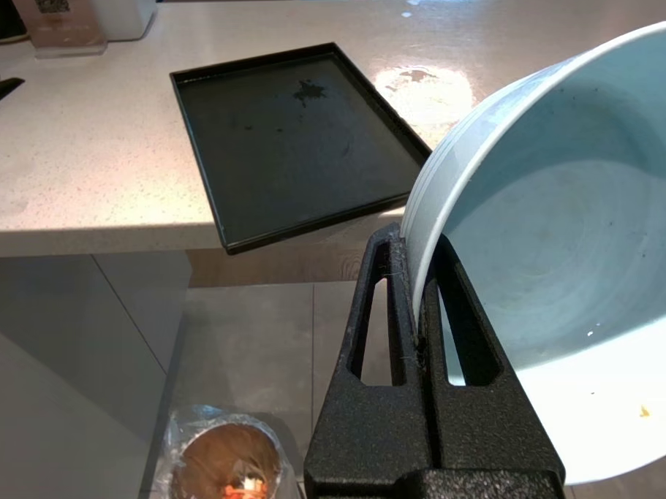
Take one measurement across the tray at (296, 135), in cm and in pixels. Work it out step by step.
True span ≈ 24.5 cm
Opposite edges: (198, 165), (392, 108)
Apparent span = sqrt((392 - 198)^2 + (165 - 108)^2) = 202 px
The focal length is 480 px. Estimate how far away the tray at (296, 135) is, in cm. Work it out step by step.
Distance = focal length * true span / apparent span = 480 * 24.5 / 202 = 58.2 cm
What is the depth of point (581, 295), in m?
0.214
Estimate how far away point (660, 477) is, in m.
1.120
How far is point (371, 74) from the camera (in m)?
0.691
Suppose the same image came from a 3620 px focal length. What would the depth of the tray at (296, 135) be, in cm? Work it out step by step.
Distance = focal length * true span / apparent span = 3620 * 24.5 / 202 = 439.1 cm
